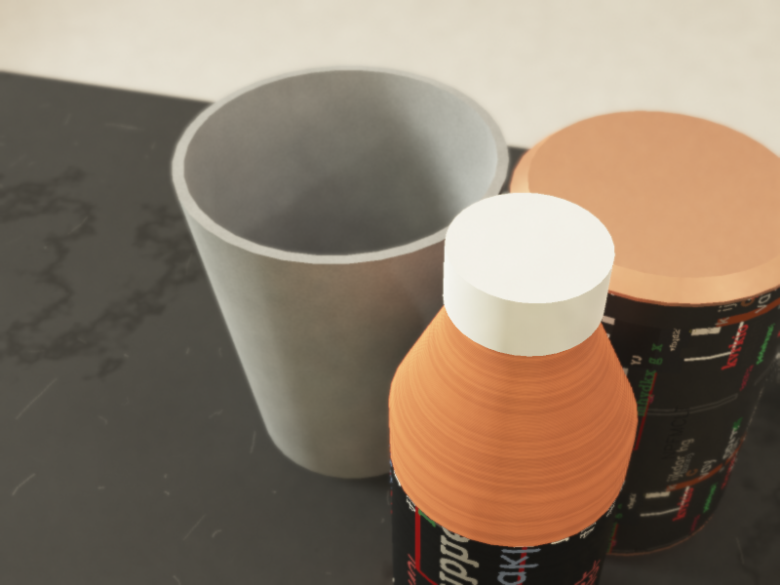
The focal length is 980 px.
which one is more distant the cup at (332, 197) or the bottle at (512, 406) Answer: The cup.
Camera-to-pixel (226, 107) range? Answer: About 11 inches.
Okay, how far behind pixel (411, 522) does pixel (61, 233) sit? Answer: About 8 inches.
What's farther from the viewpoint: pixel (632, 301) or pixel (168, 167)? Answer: Pixel (168, 167).
